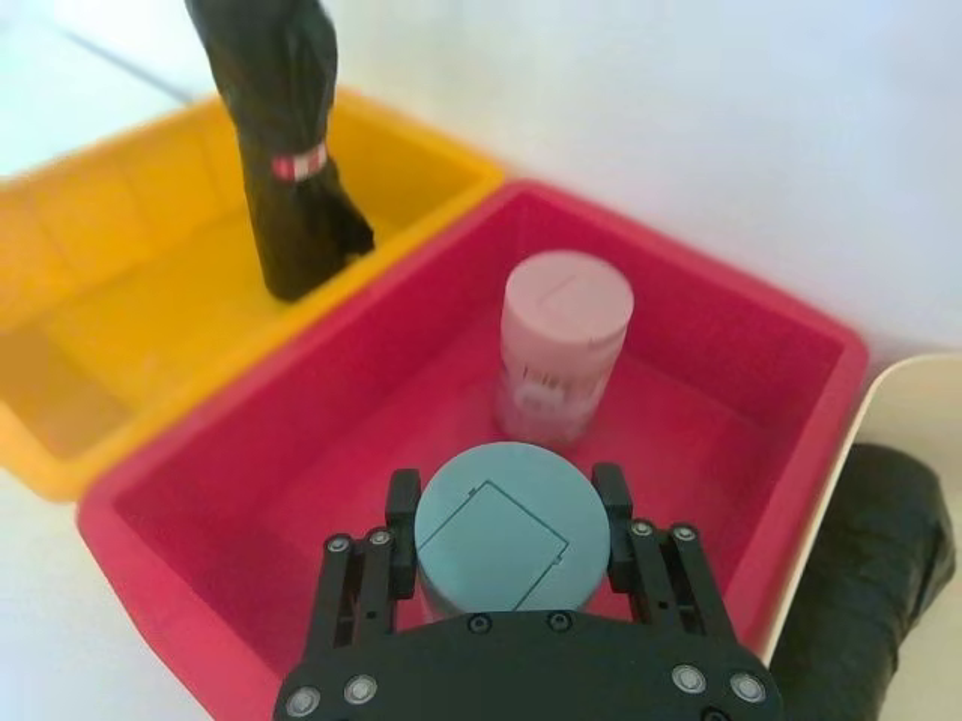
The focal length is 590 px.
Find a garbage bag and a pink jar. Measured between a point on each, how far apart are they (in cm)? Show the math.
Garbage bag: pixel (272, 48), depth ≈ 21.7 cm
Pink jar: pixel (568, 304), depth ≈ 22.4 cm
Gap across the image ≈ 14.5 cm
Depth gap = 22.4 - 21.7 = 0.7 cm
Straight-line distance = sqrt(gap across the image^2 + depth gap^2) = sqrt(14.5^2 + 0.7^2) = 14.5 cm
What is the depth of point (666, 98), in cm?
25.1
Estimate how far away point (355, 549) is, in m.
0.141
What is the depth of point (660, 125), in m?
0.259
